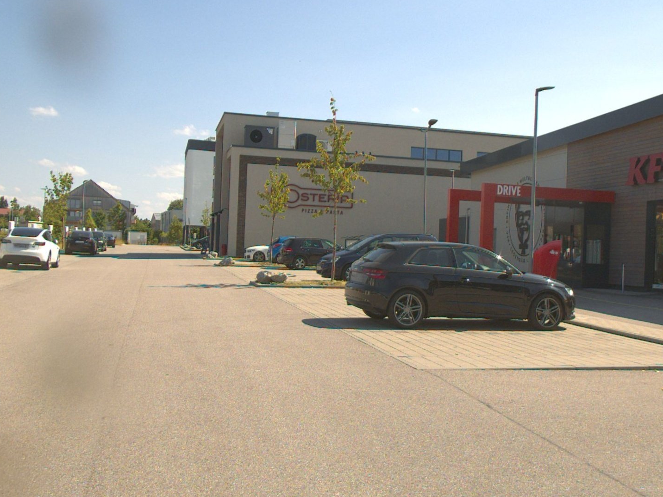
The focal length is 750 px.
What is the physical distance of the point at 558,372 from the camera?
28.2 feet

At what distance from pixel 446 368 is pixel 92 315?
26.8ft

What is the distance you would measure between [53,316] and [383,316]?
6.14 meters

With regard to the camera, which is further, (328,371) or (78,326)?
(78,326)

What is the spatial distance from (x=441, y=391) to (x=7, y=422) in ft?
12.7

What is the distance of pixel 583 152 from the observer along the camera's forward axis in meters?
28.7

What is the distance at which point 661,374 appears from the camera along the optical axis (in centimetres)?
882

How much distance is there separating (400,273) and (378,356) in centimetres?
315

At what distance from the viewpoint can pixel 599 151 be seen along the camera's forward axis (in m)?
27.8

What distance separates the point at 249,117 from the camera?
52.0 metres

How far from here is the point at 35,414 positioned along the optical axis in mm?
6513

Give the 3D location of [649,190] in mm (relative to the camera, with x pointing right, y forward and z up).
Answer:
(10881, 25398, 1874)

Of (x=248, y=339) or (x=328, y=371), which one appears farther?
(x=248, y=339)

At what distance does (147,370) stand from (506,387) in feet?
12.9

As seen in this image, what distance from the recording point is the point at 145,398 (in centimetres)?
711

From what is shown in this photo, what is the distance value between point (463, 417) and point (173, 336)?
5999mm

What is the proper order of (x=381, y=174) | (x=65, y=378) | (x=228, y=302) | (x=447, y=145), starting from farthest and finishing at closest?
(x=447, y=145), (x=381, y=174), (x=228, y=302), (x=65, y=378)

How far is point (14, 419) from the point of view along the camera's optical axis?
20.6 ft

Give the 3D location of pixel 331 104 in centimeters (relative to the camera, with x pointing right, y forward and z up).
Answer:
(-1, 2352, 432)

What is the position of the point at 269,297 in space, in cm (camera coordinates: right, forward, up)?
(-152, 1830, -115)

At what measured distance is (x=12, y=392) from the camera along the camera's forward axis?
7.35m

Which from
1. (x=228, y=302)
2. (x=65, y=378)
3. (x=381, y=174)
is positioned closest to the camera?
(x=65, y=378)

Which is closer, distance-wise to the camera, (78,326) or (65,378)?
(65,378)
